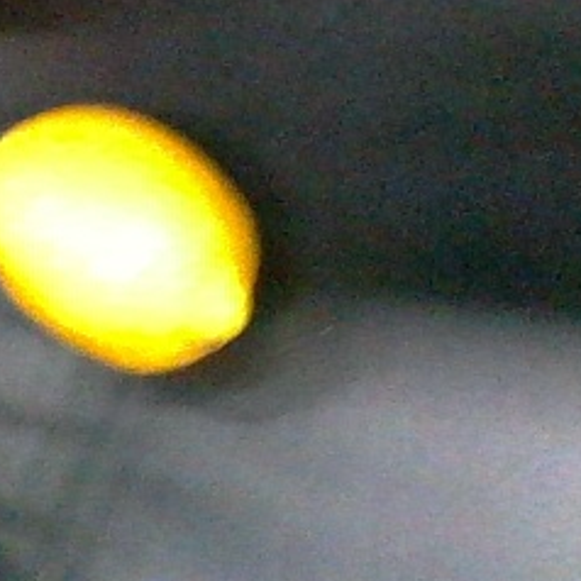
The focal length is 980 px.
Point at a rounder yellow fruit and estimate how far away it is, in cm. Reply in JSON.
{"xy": [115, 233], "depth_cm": 25.2}
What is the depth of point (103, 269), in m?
0.252
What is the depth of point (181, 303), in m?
0.253
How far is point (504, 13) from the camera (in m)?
0.312
